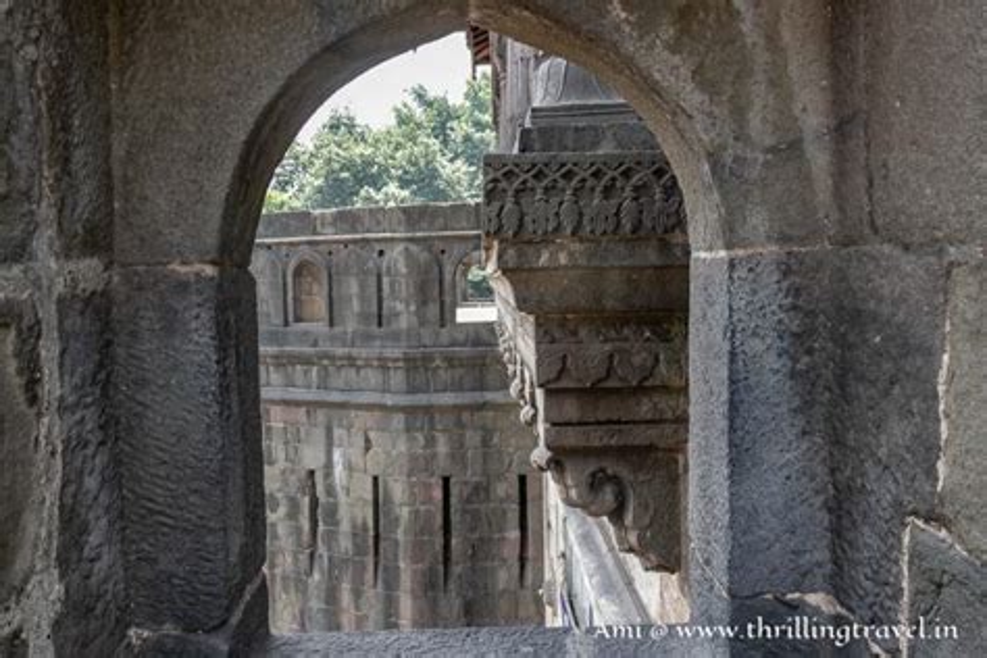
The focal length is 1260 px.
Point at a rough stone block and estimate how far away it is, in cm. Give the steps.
Location: (186, 442)
Opposite edges: (182, 267), (194, 629)
Span in pixels = √((194 - 182)² + (629 - 267)²) = 362 px
True span ≈ 50.0 cm
Depth = focal length · true span / span in pixels = 1260 · 50.0 / 362 = 174.0 cm
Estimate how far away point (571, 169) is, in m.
1.902
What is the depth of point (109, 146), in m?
1.727
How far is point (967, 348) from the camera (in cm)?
163.6
